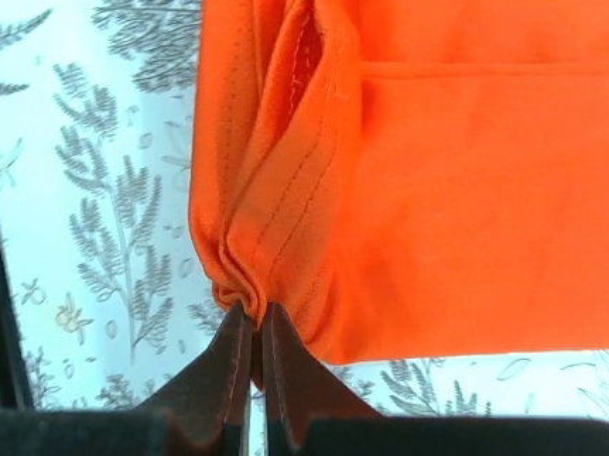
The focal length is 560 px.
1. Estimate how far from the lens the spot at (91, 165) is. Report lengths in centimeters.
19.7 cm
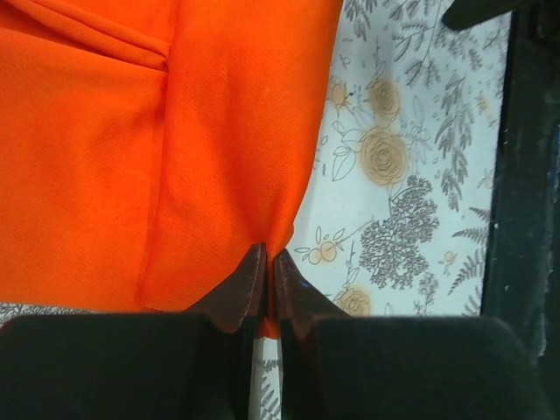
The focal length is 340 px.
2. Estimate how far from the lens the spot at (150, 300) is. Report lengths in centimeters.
16.6 cm
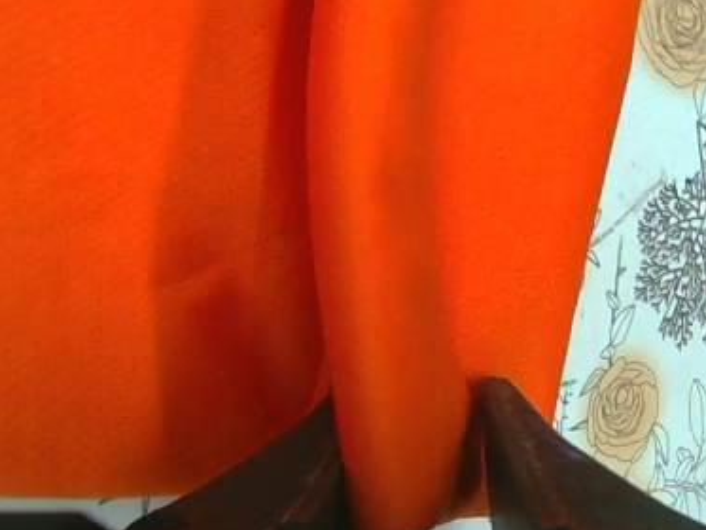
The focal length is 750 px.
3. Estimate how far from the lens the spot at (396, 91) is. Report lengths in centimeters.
13.0 cm
